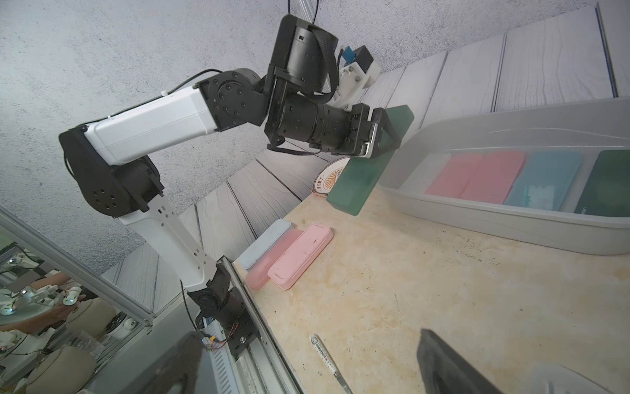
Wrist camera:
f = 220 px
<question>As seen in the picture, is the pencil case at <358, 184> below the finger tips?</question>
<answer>no</answer>
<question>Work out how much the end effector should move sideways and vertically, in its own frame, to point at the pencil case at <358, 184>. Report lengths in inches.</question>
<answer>right: 3.1 inches / down: 2.0 inches</answer>
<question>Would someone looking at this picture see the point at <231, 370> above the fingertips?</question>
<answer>no</answer>
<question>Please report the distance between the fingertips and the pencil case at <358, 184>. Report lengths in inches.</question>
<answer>roughly 12.3 inches</answer>
